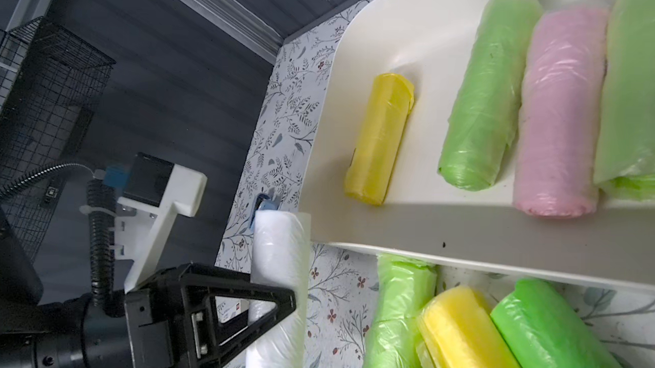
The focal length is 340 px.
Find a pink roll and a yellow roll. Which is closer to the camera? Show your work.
Pink roll: pixel (554, 190), depth ≈ 21.5 cm
Yellow roll: pixel (391, 95), depth ≈ 36.0 cm
Compare the depths: 21.5 < 36.0
Answer: pink roll
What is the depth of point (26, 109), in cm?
50.9
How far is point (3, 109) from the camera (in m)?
0.492
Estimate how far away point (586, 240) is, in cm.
23.2
